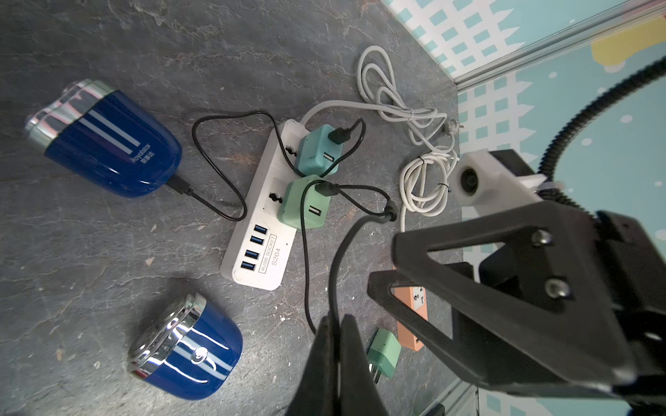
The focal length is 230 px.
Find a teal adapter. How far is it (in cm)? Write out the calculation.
Location: (320, 150)
Endpoints: (298, 170), (330, 139)
Apparent size = sqrt((330 - 298)**2 + (170 - 139)**2) = 45 px
Real size ~ 4.1 cm
Distance from the camera = focal length * real size / apparent size = 230 * 4.1 / 45 = 21.0 cm
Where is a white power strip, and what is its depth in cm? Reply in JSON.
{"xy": [255, 259], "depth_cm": 20.7}
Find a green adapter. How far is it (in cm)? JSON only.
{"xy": [315, 211], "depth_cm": 20.0}
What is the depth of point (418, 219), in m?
0.464
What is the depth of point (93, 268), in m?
0.160
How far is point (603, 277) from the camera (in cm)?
9.6
